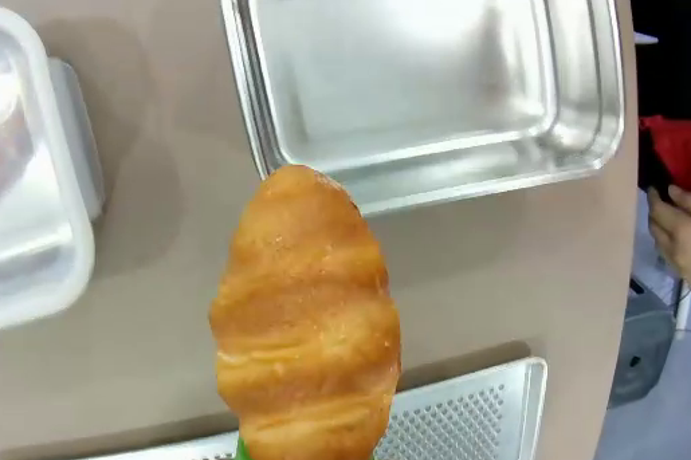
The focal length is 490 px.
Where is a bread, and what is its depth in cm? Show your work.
Position in the image: (305, 317)
Edges: (219, 385), (399, 362)
Apparent size = √((399 - 219)² + (385 - 362)²) = 181 px
Real size ≈ 4.3 cm
Distance from the camera = focal length × real size / apparent size = 490 × 4.3 / 181 = 11.6 cm
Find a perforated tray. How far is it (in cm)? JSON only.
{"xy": [466, 431], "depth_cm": 33.6}
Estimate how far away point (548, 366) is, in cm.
32.5
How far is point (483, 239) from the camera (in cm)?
27.5
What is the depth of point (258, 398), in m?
0.109
